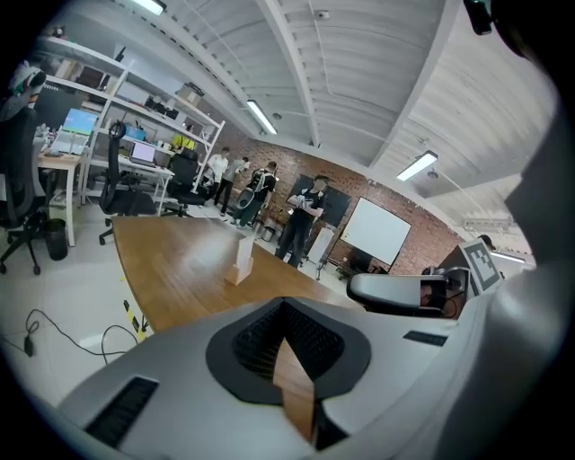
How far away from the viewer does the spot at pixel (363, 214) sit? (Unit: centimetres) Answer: around 227.9 cm
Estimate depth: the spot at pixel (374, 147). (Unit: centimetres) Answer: around 237.9 cm
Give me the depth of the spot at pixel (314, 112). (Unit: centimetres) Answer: around 218.3 cm
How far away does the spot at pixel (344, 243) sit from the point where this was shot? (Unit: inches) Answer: around 126.8 in
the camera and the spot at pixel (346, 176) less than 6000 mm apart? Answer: yes
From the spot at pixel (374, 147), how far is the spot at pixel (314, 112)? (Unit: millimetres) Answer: around 1467 mm
